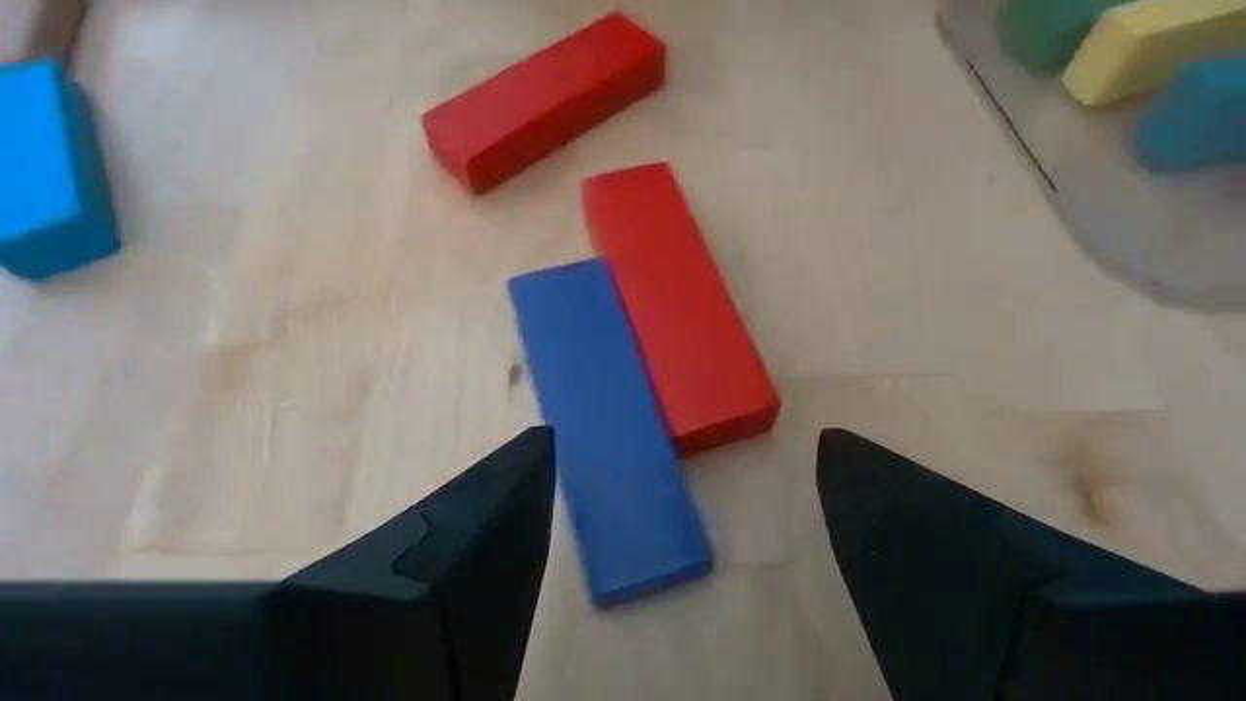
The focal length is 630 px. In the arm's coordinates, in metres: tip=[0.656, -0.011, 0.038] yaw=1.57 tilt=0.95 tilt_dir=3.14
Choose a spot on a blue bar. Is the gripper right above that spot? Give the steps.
Blue bar: pixel (608, 433)
Going straight down, the gripper lands at: (679, 504)
Error right in the image ≈ -0.015 m
Error up in the image ≈ 0.015 m
Image right, in the arm's axes = (cos(yaw), sin(yaw)) = (cos(1.57), sin(1.57)) = (0.001, 1.000)
Image up, in the arm's axes = (-sin(yaw), cos(yaw)) = (-1.000, 0.001)
Move = error right × image right + error up × image up = -0.015 × (0.001, 1.000) + 0.015 × (-1.000, 0.001) = (-0.015, -0.015) m
Target = tip + move = (0.656, -0.011) + (-0.015, -0.015) = (0.641, -0.026) m
Distance to move = √((-0.015)² + (-0.015)²) = 0.021 m
Lined up (within 0.02 m)? 0.021 ≥ 0.02, so no
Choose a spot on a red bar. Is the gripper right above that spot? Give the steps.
Red bar: pixel (680, 300)
Going straight down, the gripper lands at: (679, 504)
Error right in the image ≈ 0.002 m
Error up in the image ≈ 0.047 m
Image right, in the arm's axes = (cos(yaw), sin(yaw)) = (cos(1.57), sin(1.57)) = (0.001, 1.000)
Image up, in the arm's axes = (-sin(yaw), cos(yaw)) = (-1.000, 0.001)
Move = error right × image right + error up × image up = 0.002 × (0.001, 1.000) + 0.047 × (-1.000, 0.001) = (-0.047, 0.002) m
Target = tip + move = (0.656, -0.011) + (-0.047, 0.002) = (0.609, -0.009) m
Distance to move = √((-0.047)² + 0.002²) = 0.047 m
Lined up (within 0.02 m)? 0.047 ≥ 0.02, so no
